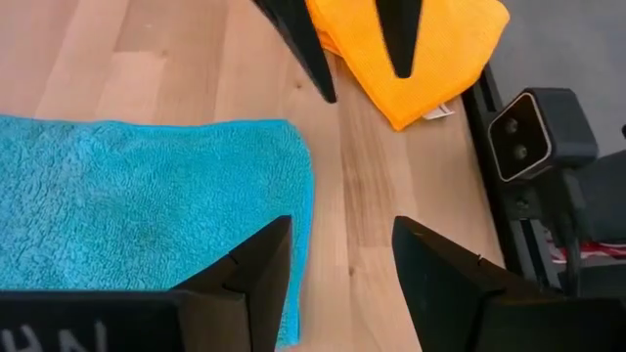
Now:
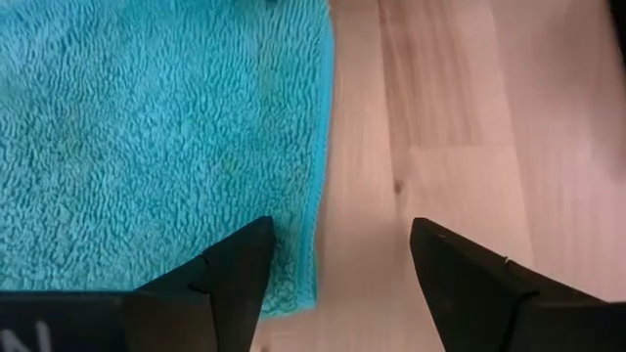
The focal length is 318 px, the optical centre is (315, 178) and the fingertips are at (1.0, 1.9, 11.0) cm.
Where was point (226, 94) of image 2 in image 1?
[248, 211]
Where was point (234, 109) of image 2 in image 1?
[252, 221]
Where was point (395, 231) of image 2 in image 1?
[350, 301]
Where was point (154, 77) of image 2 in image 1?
[203, 199]
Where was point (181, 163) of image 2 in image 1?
[218, 254]
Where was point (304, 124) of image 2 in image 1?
[295, 231]
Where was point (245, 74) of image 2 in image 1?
[260, 199]
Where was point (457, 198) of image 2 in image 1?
[388, 280]
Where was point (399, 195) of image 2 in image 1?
[352, 277]
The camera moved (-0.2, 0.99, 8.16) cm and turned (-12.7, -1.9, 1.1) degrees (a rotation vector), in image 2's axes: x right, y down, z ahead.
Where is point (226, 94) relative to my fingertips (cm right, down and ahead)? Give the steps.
In image 1: (248, 211)
Lens distortion: small
Corrected for the turn = (248, 211) rotated by (12.7, 1.9, -1.1) degrees = (259, 141)
Shift in y = 141 - 94 = 47 px
Pixels from centre = 141 - 178 = -37 px
Depth = (focal length * move down - pixels from centre * move ahead) / shift = (318 * 0.99 - (-37) * 8.16) / 47 = (314.82 - (-301.92)) / 47 = 616.74 / 47 = 13.1 cm
Right of the camera = (x - centre x) * depth / focal length = (226 - 315) * 13.1 / 318 = -3.7 cm
Down from the camera = (y - centre y) * depth / focal length = (94 - 178) * 13.1 / 318 = -3.5 cm
From the fingertips = (right, down, depth) - fingertips = (-3.7, -3.5, 13.1) - (1.0, 1.9, 11.0) = (-4.7, -5.4, 2.1) cm
Would the fingertips close on that exact spot? no
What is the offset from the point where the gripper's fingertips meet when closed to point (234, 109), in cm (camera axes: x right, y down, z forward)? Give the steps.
In image 1: (252, 221)
Lens distortion: small
Corrected for the turn = (252, 221) rotated by (12.7, 1.9, -1.1) degrees = (263, 151)
Shift in y = 151 - 109 = 42 px
Pixels from centre = 151 - 178 = -27 px
Depth = (focal length * move down - pixels from centre * move ahead) / shift = (318 * 0.99 - (-27) * 8.16) / 42 = (314.82 - (-220.32)) / 42 = 535.14 / 42 = 12.7 cm
Right of the camera = (x - centre x) * depth / focal length = (234 - 315) * 12.7 / 318 = -3.2 cm
Down from the camera = (y - centre y) * depth / focal length = (109 - 178) * 12.7 / 318 = -2.8 cm
From the fingertips = (right, down, depth) - fingertips = (-3.2, -2.8, 12.7) - (1.0, 1.9, 11.0) = (-4.2, -4.7, 1.7) cm
Would the fingertips close on that exact spot? no
